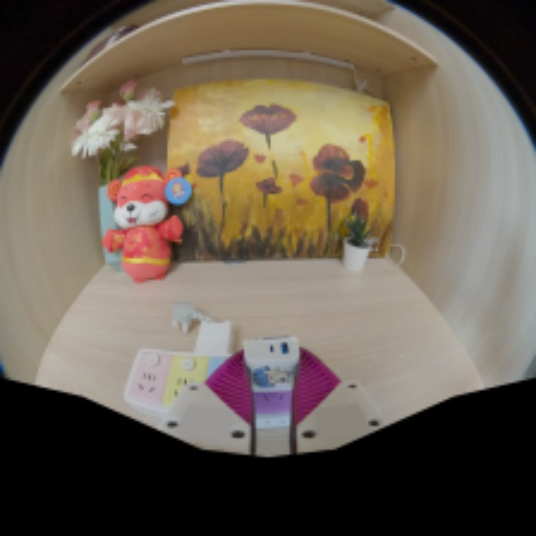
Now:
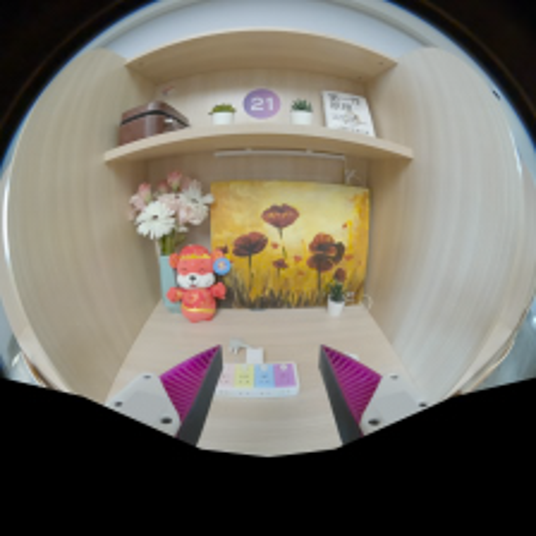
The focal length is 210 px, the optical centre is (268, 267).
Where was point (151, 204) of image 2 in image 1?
[96, 122]
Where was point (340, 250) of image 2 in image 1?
[359, 171]
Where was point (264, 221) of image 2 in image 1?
[244, 125]
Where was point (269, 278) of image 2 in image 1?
[251, 210]
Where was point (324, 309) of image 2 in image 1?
[337, 261]
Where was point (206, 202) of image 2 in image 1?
[164, 107]
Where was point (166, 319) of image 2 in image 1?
[108, 280]
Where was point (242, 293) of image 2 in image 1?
[211, 234]
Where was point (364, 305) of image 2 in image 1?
[394, 259]
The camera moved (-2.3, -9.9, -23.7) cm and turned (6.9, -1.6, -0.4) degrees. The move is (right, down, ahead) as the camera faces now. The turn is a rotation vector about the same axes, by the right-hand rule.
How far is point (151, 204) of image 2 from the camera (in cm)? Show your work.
In image 1: (96, 122)
Lens distortion: too large to triangulate
Depth ≈ 50.0 cm
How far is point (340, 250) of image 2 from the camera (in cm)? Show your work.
In image 1: (359, 171)
Lens distortion: too large to triangulate
Depth ≈ 62.9 cm
